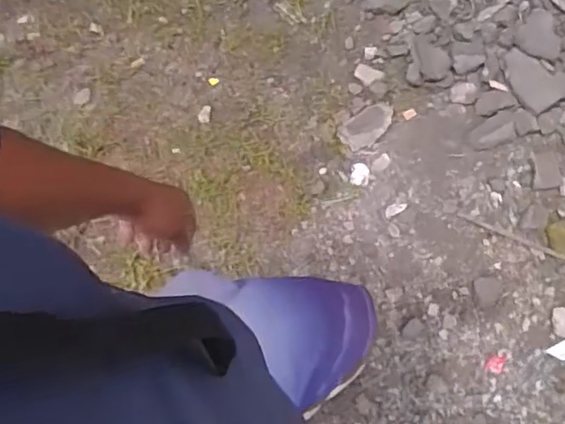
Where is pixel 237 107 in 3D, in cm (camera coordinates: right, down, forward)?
(-12.2, -30.9, 166.6)

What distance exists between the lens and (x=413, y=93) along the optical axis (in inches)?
64.42

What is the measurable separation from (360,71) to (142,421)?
1.55 meters

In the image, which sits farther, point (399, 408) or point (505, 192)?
point (505, 192)

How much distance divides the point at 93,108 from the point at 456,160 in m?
1.06

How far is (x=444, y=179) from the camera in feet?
5.05

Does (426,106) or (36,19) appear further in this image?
(36,19)

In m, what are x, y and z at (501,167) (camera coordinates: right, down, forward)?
(0.625, -0.127, 1.530)

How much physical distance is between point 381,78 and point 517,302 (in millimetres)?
752

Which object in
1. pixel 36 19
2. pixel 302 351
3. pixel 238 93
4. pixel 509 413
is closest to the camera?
pixel 302 351

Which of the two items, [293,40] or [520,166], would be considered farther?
[293,40]

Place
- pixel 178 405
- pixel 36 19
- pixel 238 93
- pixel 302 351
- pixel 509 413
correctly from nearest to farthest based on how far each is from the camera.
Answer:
pixel 178 405 → pixel 302 351 → pixel 509 413 → pixel 238 93 → pixel 36 19

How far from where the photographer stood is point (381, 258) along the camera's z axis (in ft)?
4.86

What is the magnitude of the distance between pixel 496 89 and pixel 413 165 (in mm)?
359

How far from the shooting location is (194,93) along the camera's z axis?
169.8 centimetres

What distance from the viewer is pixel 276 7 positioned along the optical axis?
5.879 ft

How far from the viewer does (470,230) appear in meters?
1.49

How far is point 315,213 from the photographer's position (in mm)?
1545

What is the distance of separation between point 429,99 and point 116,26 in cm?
99.3

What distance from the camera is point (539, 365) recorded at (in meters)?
1.34

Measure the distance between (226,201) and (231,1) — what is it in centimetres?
68.0

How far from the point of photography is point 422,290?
1.45 m

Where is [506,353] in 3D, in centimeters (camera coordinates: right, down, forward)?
(55.7, 34.6, 136.1)
